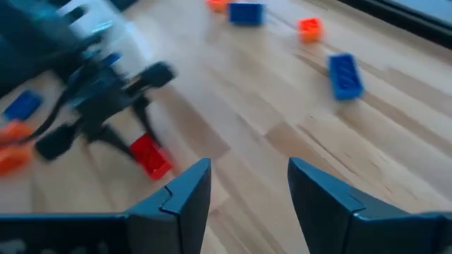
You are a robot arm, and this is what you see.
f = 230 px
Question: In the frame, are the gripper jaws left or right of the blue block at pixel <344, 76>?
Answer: left

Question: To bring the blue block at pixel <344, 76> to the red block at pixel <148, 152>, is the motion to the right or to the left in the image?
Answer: left

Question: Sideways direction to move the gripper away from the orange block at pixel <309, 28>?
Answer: left

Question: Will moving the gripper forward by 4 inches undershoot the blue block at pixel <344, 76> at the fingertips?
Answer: Yep

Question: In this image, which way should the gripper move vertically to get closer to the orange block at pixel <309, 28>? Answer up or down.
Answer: up

